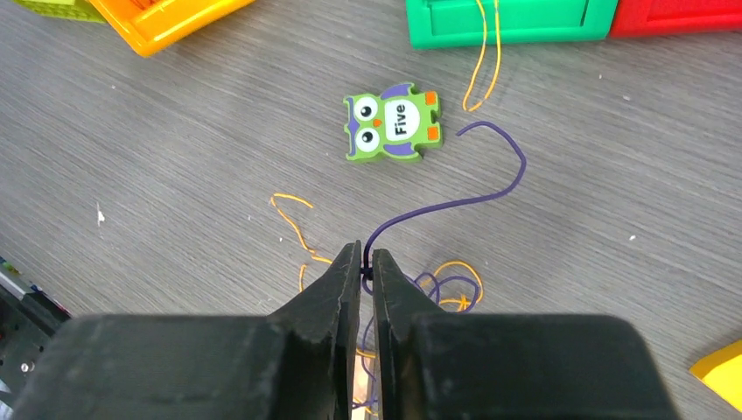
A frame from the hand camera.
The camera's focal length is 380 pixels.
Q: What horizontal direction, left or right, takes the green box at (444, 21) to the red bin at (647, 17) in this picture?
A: Right.
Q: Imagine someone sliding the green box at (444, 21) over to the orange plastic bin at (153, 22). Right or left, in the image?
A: Left.
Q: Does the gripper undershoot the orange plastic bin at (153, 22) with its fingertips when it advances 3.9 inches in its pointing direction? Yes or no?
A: Yes.
